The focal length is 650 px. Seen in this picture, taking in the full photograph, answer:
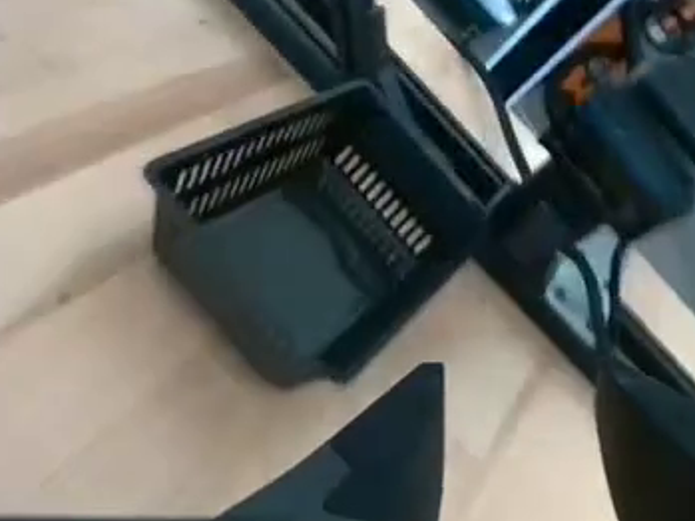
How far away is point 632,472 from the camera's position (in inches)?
3.26

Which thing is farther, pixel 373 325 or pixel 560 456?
pixel 560 456

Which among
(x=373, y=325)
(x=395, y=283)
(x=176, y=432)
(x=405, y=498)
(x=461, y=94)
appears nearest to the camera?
(x=405, y=498)

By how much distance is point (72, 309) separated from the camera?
28.2 cm

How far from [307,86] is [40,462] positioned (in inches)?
11.09

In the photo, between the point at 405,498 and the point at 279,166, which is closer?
the point at 405,498

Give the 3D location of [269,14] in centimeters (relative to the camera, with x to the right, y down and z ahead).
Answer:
(-4.8, -15.8, 43.5)

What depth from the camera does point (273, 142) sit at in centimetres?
33.4

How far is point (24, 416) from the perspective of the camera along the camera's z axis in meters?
0.251

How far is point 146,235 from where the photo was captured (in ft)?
1.043

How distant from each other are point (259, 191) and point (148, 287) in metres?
0.084

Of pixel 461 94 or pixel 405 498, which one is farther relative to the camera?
pixel 461 94

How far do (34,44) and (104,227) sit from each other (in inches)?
4.21

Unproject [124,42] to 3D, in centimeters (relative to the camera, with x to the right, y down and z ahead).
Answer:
(-11.8, -11.8, 37.8)

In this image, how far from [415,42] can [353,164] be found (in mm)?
195

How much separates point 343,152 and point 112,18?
14.3 cm

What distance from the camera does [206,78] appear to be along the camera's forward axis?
15.61 inches

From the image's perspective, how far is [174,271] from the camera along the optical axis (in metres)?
0.297

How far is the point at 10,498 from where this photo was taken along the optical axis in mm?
235

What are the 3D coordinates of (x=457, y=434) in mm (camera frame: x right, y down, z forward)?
(60, 95, 347)

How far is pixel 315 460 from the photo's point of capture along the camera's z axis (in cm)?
7.1

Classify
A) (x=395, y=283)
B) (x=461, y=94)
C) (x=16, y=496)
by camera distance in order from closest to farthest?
(x=16, y=496) < (x=395, y=283) < (x=461, y=94)

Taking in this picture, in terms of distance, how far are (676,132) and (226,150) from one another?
0.246 meters
